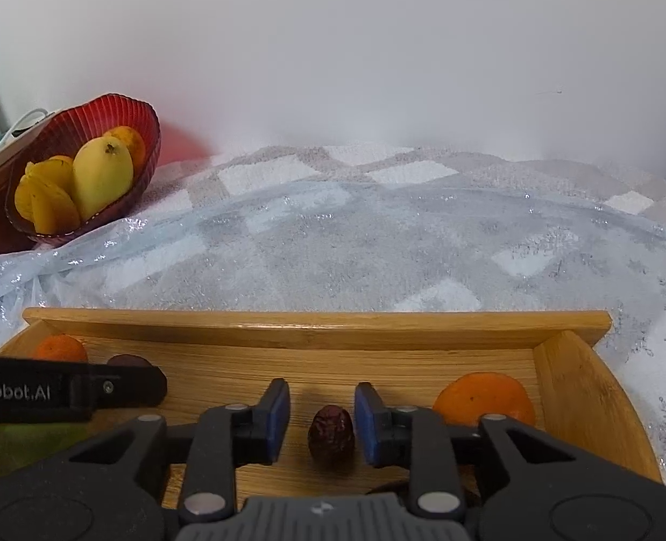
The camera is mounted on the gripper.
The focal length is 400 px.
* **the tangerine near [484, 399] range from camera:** 134 mm
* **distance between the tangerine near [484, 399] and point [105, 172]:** 389 mm
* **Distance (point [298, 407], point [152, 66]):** 501 mm
